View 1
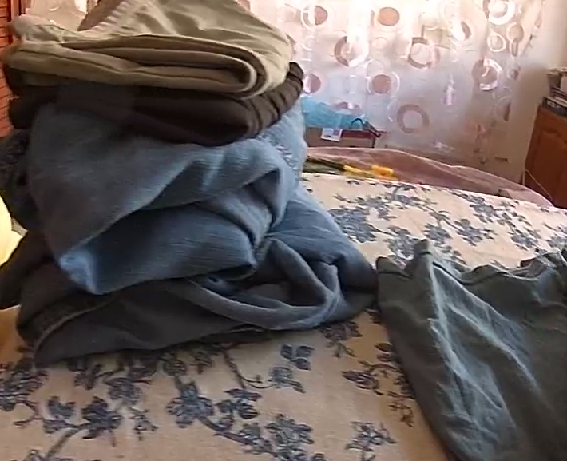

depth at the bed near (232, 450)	182 mm
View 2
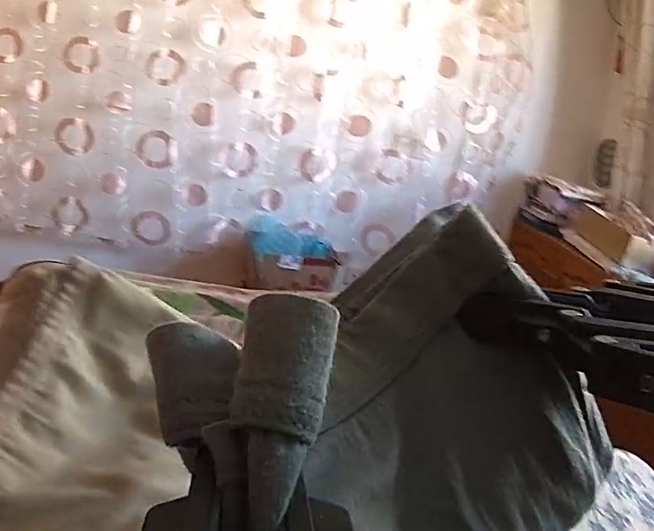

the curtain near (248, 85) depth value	1884 mm
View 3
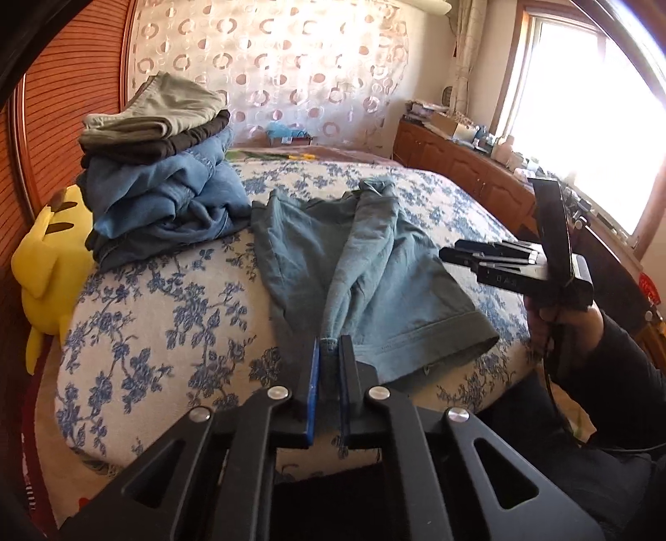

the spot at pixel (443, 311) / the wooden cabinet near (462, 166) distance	1685 mm
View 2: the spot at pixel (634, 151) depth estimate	1924 mm
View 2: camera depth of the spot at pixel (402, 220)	2192 mm
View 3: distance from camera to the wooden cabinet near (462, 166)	1478 mm
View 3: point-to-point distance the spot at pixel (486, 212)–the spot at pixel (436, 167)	1500 mm
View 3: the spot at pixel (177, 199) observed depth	206 mm
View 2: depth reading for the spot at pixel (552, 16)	2036 mm
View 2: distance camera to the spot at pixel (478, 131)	2113 mm
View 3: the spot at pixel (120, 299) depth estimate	182 mm
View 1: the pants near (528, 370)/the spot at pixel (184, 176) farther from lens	The pants near (528, 370)
